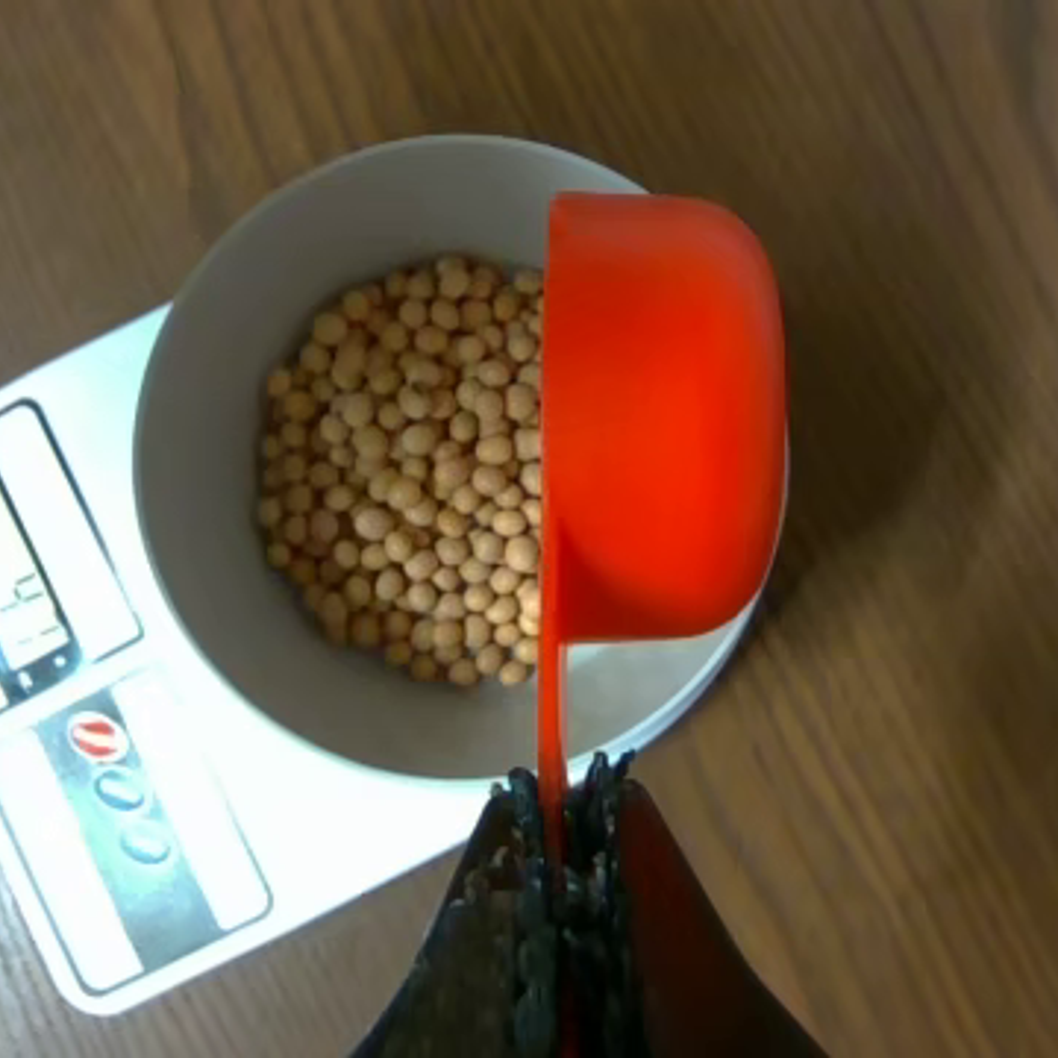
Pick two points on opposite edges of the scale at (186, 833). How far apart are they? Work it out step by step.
Physical size: about 15.2 cm
Opposite edges: (12, 382), (294, 927)
Apparent size = sqrt((294 - 12)^2 + (927 - 382)^2) = 614 px
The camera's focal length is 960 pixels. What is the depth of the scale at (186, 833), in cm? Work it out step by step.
Distance from the camera = focal length * physical size / apparent size = 960 * 15.2 / 614 = 23.8 cm
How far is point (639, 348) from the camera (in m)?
0.111
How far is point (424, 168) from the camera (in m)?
0.182
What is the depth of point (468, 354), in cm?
20.5
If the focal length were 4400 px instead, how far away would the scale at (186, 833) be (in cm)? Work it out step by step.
Distance from the camera = focal length * physical size / apparent size = 4400 * 15.2 / 614 = 108.9 cm
